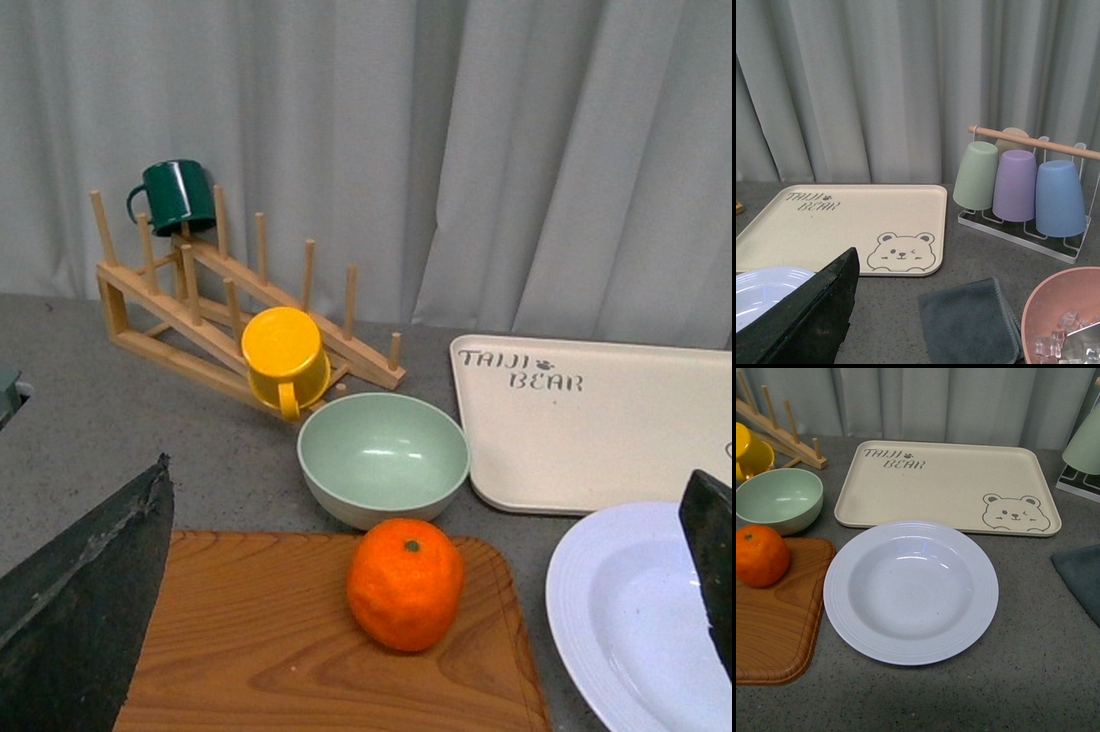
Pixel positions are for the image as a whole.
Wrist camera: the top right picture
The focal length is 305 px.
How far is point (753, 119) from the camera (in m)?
0.675
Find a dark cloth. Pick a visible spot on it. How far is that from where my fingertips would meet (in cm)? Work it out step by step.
Where the fingertips would meet: at (977, 255), depth ≈ 10.0 cm
Dark cloth: at (969, 321), depth ≈ 40.7 cm
Forward = object depth - fingertip depth = 40.7 - 10.0 = 30.7 cm
Right of the fingertips ≈ 1.3 cm
Down from the fingertips ≈ 15.9 cm
Total distance = √(forward² + right² + down²) = √(30.7² + 1.3² + 15.9²) = 34.6 cm
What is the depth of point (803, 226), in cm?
60.4
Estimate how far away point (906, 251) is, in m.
0.537
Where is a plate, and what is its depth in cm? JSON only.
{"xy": [747, 304], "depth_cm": 42.3}
